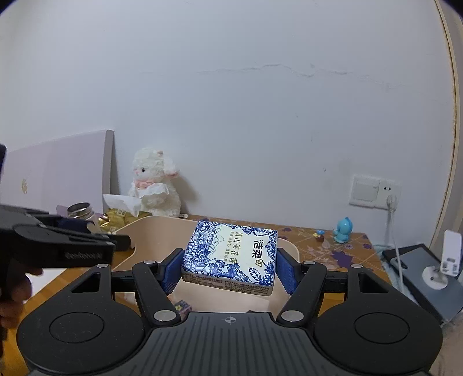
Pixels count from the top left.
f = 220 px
> Would the plush lamb get closer to the centre if the camera's view shifted left?
Yes
> Suppose two grippers wait at opposite side edges of the image. Which one, left or right, has the longer reach to the plush lamb?
Right
